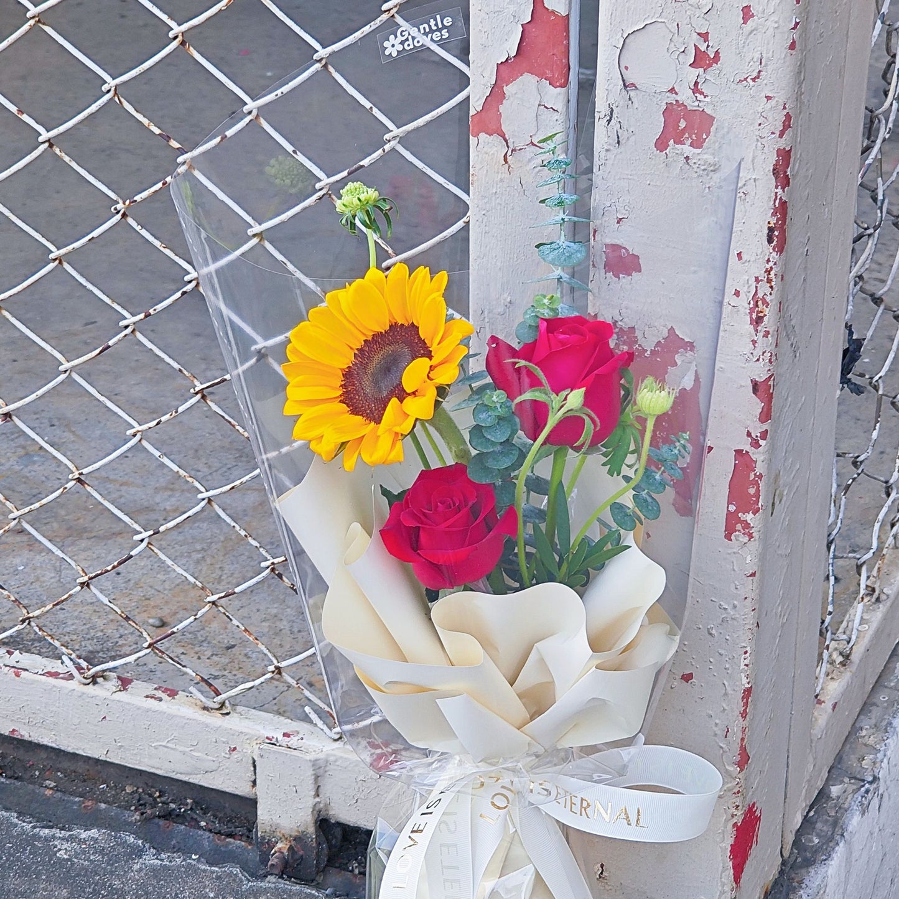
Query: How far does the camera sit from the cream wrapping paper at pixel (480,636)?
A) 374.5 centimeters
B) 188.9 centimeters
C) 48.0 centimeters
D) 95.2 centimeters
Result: D
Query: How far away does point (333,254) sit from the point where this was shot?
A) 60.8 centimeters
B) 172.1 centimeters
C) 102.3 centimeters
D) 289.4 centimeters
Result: C
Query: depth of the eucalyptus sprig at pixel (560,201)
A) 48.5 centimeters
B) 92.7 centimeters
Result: B
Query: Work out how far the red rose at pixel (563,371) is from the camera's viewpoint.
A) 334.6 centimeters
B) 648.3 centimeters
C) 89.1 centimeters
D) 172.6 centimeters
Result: C
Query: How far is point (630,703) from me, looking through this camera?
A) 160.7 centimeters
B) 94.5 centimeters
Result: B
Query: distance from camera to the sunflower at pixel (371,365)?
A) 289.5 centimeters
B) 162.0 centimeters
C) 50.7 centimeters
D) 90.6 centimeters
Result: D
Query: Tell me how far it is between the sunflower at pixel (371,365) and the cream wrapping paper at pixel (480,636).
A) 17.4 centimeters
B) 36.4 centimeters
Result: A
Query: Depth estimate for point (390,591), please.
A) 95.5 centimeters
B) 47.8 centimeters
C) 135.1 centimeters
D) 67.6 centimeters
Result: A
